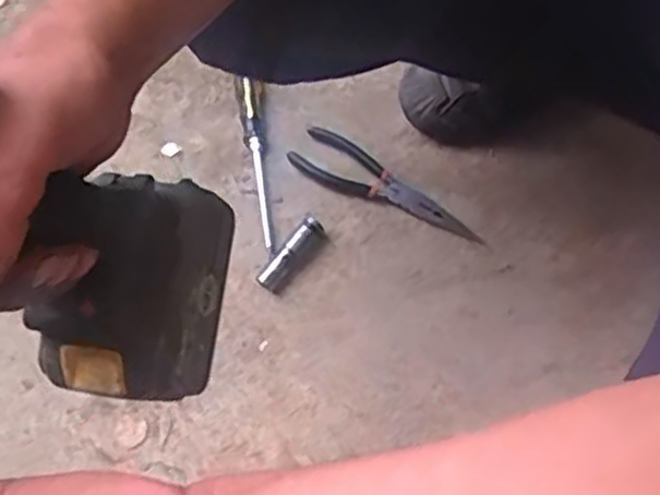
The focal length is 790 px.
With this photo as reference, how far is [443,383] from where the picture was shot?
0.69 metres

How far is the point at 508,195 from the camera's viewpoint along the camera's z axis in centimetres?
75.3

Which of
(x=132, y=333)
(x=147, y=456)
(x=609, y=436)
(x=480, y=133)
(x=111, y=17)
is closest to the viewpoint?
(x=609, y=436)

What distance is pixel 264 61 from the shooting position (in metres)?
0.53

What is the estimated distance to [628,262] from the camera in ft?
2.37

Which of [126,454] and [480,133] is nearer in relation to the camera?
[126,454]

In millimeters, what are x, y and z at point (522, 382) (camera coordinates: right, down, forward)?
(169, 119, 691)

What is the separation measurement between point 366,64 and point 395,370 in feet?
0.90

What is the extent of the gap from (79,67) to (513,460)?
8.33 inches

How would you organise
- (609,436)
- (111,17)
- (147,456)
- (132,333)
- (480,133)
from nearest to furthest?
(609,436) → (111,17) → (132,333) → (147,456) → (480,133)

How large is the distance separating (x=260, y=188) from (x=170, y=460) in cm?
26.3

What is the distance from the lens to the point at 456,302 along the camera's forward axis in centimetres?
71.2

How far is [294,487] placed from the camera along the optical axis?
0.24m

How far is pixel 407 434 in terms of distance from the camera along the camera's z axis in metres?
0.68

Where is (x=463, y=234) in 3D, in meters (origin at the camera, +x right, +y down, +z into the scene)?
(0.125, -0.012, 0.737)

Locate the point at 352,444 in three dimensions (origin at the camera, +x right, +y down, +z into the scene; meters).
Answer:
(0.020, 0.167, 0.672)

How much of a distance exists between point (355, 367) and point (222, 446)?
132mm

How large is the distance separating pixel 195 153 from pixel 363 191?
171mm

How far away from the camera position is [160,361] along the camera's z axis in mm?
387

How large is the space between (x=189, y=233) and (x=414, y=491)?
0.667 feet

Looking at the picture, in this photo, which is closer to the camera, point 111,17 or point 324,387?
point 111,17

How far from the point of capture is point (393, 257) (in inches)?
28.94

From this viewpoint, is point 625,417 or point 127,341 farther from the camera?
point 127,341
